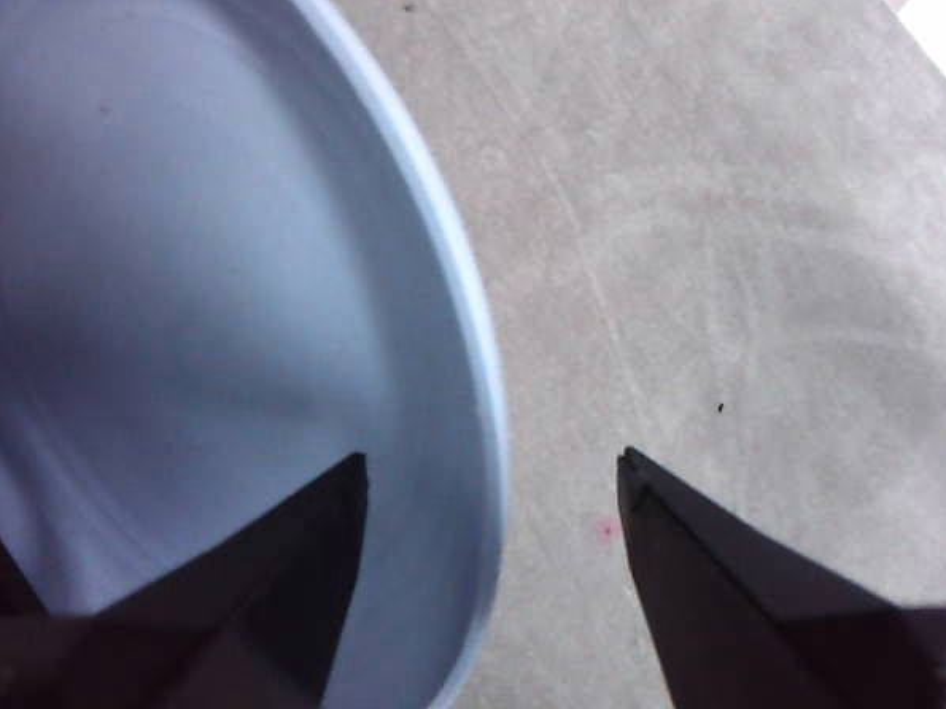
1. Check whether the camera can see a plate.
yes
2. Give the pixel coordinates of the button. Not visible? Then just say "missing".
missing
